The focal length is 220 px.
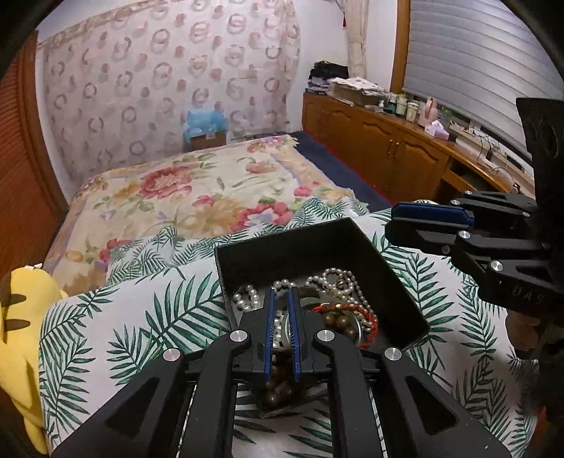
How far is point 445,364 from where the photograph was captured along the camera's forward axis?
0.470 ft

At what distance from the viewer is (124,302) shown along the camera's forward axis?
17.8cm

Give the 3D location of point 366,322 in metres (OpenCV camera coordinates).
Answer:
(0.072, 0.070, 0.165)

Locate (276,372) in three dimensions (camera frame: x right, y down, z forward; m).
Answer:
(-0.003, 0.086, 0.122)

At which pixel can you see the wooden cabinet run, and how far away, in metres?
[381, 141], 1.267 metres

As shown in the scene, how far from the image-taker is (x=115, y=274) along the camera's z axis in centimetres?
47.9

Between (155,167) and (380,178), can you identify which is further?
(380,178)

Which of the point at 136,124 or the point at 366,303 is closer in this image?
the point at 366,303

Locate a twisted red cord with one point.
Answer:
(356, 312)

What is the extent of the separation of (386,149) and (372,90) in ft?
1.64

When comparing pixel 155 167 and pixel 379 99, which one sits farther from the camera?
pixel 379 99

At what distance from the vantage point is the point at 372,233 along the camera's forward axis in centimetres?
26.4

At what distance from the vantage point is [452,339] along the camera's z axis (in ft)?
0.53

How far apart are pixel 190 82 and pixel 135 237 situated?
1.48 metres

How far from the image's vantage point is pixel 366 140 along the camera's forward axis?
1.38 metres

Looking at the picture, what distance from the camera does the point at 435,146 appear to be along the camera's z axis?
3.038 ft

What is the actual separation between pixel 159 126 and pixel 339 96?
4.985 ft

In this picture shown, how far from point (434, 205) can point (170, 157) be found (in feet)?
4.18

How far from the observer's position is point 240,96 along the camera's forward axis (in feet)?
5.18
